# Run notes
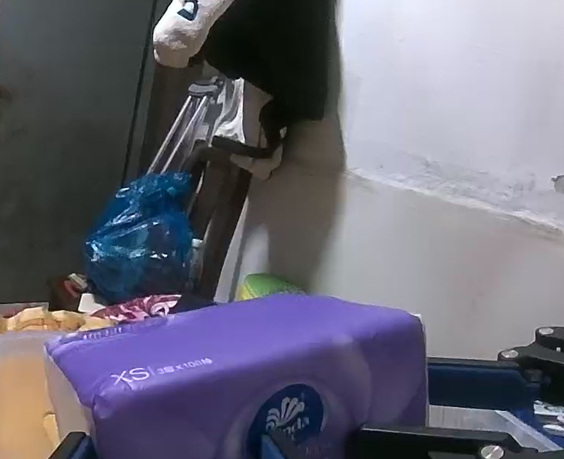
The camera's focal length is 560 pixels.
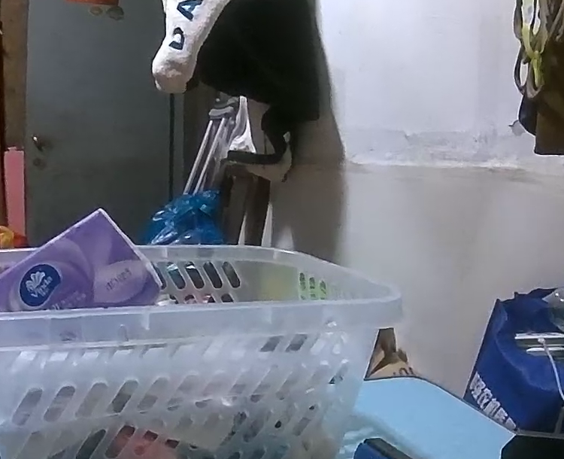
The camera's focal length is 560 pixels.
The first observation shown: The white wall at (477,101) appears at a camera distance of 3.3ft.
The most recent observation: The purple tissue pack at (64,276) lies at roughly 1.0ft from the camera.
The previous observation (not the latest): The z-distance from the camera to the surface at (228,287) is 5.5ft.
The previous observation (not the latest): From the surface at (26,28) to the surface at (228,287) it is 4.8ft.
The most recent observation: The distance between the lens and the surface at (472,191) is 3.3ft.
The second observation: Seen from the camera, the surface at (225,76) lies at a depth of 4.5ft.
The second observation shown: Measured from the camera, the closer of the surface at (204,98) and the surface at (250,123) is the surface at (250,123).
